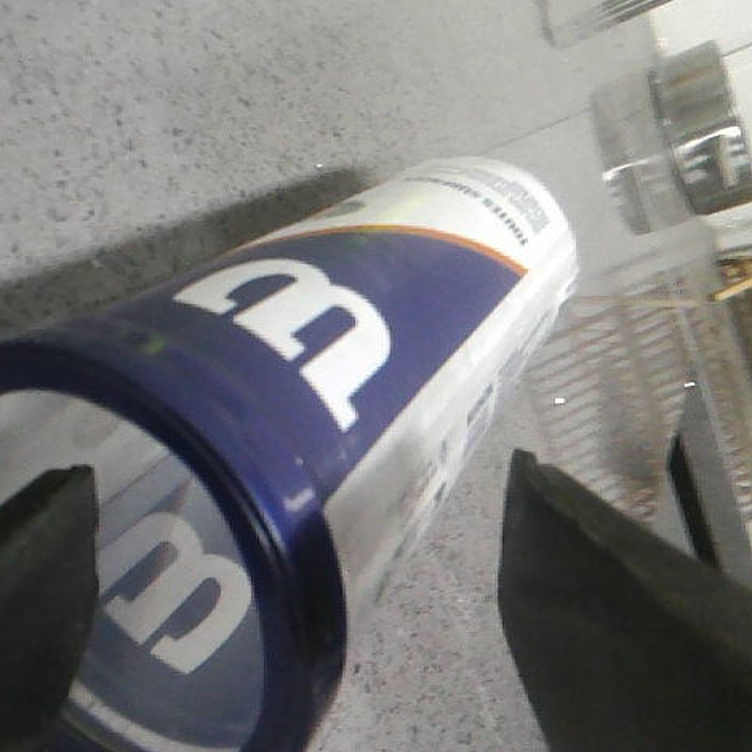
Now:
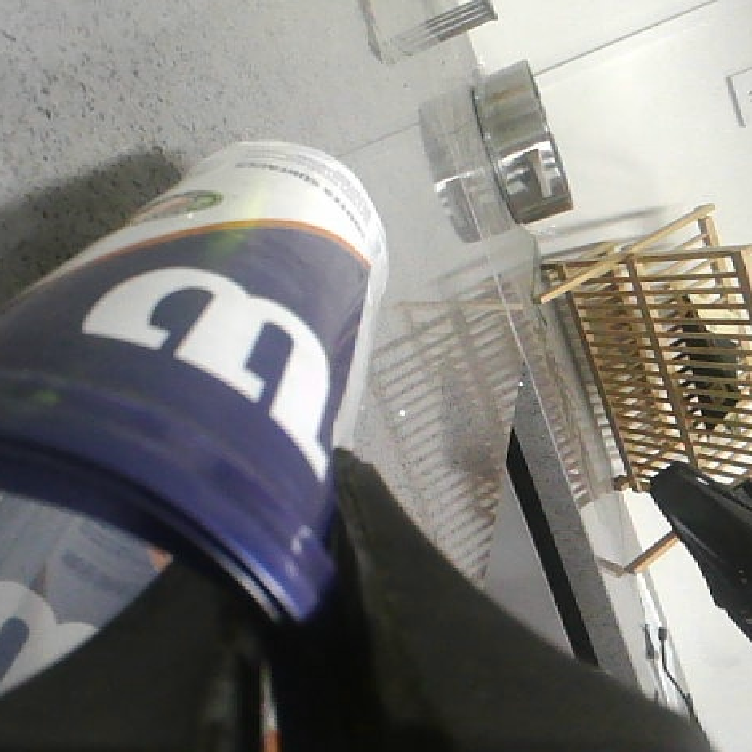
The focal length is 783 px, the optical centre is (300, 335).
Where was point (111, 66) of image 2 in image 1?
[299, 59]
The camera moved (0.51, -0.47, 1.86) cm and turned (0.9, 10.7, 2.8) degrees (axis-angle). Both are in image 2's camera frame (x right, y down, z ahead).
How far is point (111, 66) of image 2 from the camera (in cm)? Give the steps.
Same point in image 1: (299, 59)
Lens distortion: small
With the camera's turn undone = (299, 59) rotated by (-0.9, -10.7, -2.8) degrees = (138, 72)
Parallax in x = 138 − 111 = 27 px
Pixels from centre = 138 − 300 = -162 px
Depth = (focal length × move right − pixels from centre × move ahead) / parallax = (783 × 0.51 − (-162) × 1.86) / 27 = (399.33 − (-301.32)) / 27 = 700.65 / 27 = 25.9 cm
